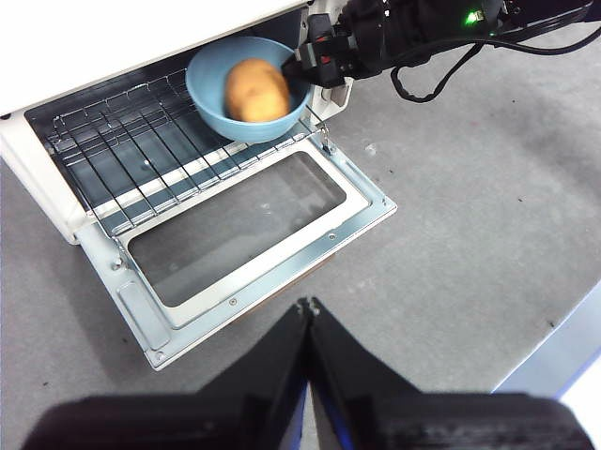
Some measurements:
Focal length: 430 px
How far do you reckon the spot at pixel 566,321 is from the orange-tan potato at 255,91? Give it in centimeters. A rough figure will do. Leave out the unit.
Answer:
41
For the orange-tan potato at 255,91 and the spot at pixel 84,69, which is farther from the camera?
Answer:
orange-tan potato at 255,91
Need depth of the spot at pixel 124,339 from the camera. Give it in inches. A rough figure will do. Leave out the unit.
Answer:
16
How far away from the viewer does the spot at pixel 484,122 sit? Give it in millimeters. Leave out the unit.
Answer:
613
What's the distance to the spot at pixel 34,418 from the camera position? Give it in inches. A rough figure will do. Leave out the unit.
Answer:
15
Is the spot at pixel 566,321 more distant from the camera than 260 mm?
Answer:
yes
